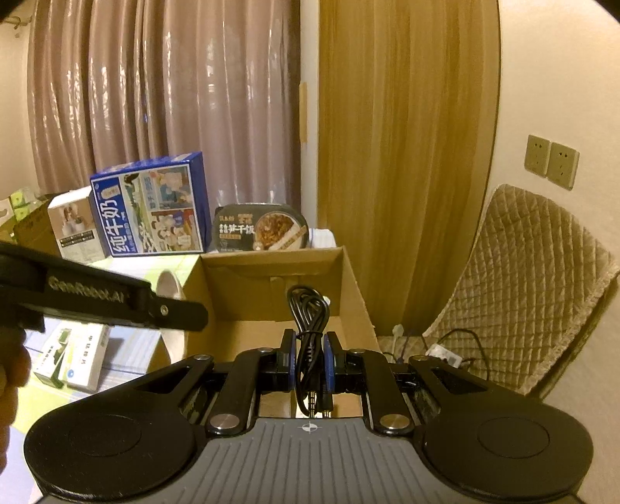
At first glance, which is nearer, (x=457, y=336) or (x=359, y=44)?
(x=359, y=44)

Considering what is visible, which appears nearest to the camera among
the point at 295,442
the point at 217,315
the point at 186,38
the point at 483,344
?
the point at 295,442

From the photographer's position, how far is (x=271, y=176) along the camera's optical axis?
145.1 cm

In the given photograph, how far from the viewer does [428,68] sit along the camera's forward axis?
53.7 cm

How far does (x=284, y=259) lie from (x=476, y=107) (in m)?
0.658

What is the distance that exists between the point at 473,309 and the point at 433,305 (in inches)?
9.65

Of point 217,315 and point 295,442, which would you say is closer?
point 295,442

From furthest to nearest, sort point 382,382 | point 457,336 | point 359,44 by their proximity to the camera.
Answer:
point 457,336 > point 359,44 > point 382,382

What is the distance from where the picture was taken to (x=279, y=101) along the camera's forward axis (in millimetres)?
1238

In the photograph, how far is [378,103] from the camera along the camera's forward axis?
1.930 ft

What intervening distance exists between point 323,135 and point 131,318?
623 mm

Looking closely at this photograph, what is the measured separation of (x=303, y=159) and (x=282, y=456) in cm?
130.2

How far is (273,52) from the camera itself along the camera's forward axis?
1103mm

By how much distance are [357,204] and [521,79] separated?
0.577 m

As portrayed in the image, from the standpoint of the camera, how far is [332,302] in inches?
18.06

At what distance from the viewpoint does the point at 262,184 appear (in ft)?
4.849

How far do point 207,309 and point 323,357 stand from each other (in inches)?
13.33

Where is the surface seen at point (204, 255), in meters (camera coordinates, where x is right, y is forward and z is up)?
(-0.150, 0.398, 0.019)

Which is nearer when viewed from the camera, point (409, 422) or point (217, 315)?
point (409, 422)

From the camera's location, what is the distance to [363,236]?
776mm

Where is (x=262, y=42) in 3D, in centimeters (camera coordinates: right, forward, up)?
(-22.6, 108.1, 109.6)

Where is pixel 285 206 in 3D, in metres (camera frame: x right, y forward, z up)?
(-0.046, 0.563, 0.123)

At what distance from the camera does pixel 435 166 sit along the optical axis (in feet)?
2.226
